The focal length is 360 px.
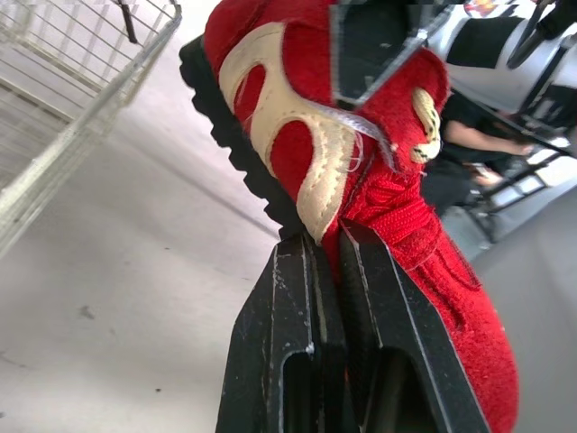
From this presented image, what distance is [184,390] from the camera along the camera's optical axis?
189mm

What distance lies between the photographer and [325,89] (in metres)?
0.090

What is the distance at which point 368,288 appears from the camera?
66 millimetres

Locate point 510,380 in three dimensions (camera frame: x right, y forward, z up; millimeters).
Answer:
(59, 94, -44)

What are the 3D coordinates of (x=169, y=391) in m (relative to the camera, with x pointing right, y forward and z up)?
(-0.063, 0.183, -0.091)

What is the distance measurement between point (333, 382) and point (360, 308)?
1.4cm

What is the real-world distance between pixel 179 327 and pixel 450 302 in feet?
0.520

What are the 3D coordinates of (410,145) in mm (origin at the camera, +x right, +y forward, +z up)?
(32, 94, 19)

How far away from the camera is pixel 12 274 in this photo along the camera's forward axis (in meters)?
0.164

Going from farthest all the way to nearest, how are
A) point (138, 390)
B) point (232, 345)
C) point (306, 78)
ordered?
1. point (138, 390)
2. point (306, 78)
3. point (232, 345)

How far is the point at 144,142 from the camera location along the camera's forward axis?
0.262m

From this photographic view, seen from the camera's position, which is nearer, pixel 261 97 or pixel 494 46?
pixel 261 97

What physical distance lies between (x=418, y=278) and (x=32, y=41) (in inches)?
11.38

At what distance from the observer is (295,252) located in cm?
7.5

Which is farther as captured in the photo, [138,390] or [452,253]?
[138,390]

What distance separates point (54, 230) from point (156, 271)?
5.8 centimetres

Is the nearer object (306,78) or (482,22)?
(306,78)

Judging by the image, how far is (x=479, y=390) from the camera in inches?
3.54

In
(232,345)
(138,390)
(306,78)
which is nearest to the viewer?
(232,345)

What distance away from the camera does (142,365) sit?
181 mm

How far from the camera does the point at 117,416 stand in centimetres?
16.3

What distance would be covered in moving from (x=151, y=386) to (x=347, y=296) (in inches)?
6.00

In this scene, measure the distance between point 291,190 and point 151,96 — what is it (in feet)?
0.790
